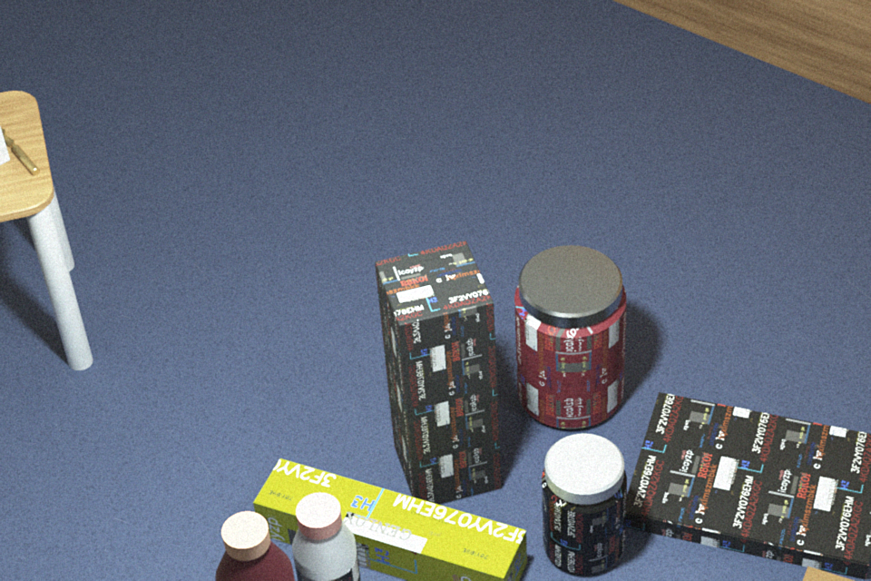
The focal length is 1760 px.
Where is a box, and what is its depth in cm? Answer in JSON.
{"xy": [397, 528], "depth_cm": 127.9}
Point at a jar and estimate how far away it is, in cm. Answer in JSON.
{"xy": [583, 503], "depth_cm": 123.1}
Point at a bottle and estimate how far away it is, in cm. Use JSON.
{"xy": [324, 542], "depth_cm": 119.0}
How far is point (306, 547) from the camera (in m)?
1.20
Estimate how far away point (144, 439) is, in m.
1.41
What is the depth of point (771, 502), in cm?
130.6
